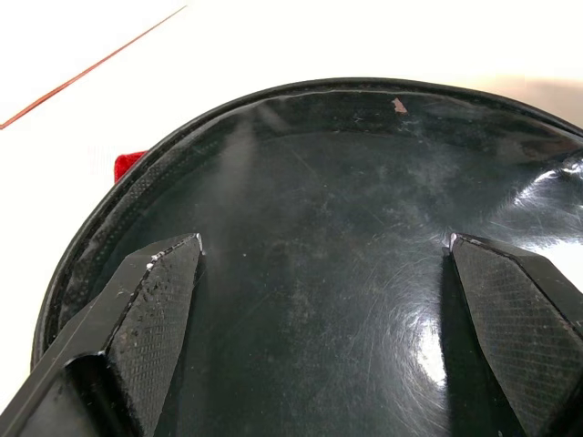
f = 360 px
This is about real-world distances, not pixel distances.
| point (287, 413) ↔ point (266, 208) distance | 6.0 cm. |
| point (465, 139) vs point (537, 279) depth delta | 5.9 cm. |
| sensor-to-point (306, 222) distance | 11.4 cm. |
